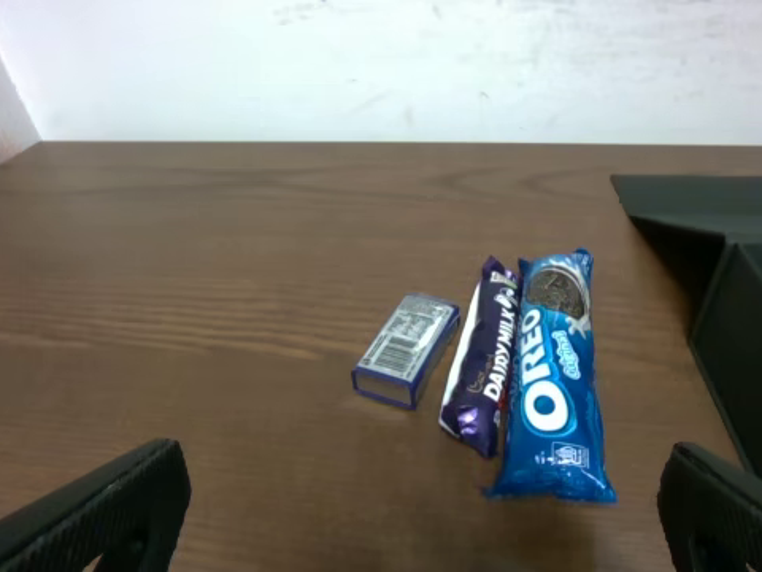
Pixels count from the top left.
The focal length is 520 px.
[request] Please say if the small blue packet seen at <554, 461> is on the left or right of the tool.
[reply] right
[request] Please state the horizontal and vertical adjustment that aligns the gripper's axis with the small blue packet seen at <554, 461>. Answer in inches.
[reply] 2.4 in right / 4.0 in down
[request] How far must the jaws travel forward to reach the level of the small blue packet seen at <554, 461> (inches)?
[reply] 4.1 in
